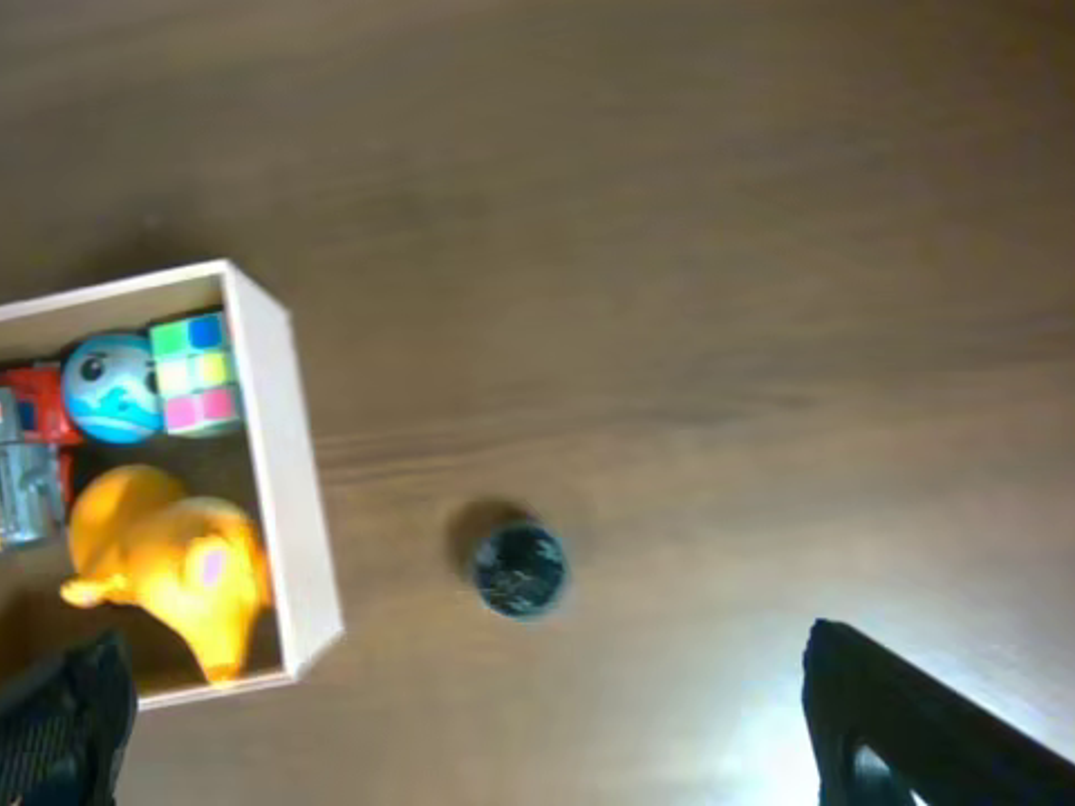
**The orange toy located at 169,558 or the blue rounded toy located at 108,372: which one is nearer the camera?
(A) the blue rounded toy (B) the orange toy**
B

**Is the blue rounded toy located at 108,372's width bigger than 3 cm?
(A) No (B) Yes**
B

